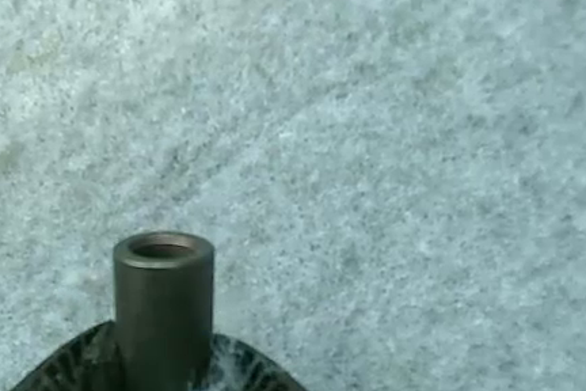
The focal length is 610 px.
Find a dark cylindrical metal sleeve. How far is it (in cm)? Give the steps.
Location: (163, 269)
Edges: (115, 335), (210, 335)
Size in pixels = 210 - 115 = 95 px
True size ≈ 1.7 cm
Depth = focal length × true size / size in pixels = 610 × 1.7 / 95 = 10.9 cm
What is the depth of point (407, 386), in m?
0.15
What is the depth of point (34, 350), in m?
0.17
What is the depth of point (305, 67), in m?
0.16
